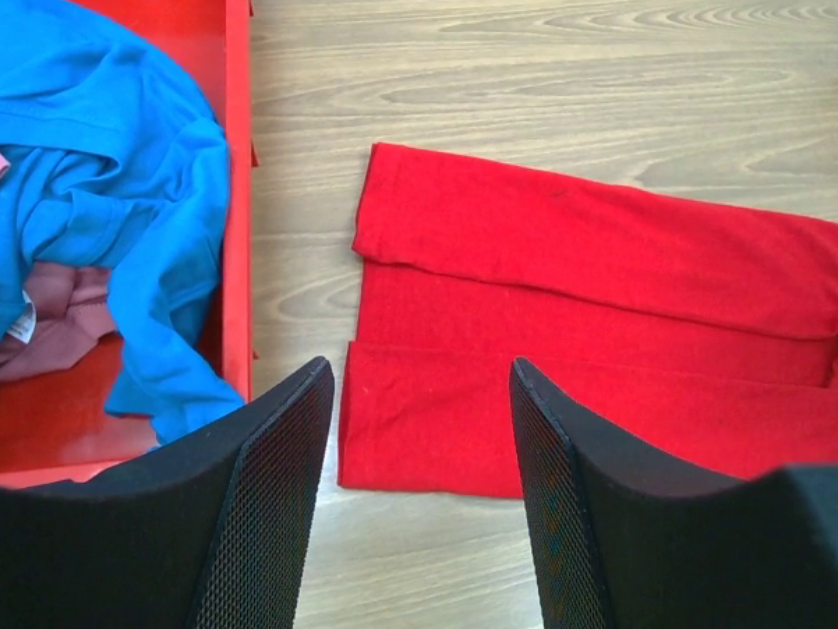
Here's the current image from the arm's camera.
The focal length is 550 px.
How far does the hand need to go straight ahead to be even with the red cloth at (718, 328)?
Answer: 16.6cm
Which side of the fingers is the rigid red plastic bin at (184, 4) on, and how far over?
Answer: 20.4cm left
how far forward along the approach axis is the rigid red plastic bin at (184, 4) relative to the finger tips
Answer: 39.0cm
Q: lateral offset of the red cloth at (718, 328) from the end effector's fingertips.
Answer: 21.6cm right
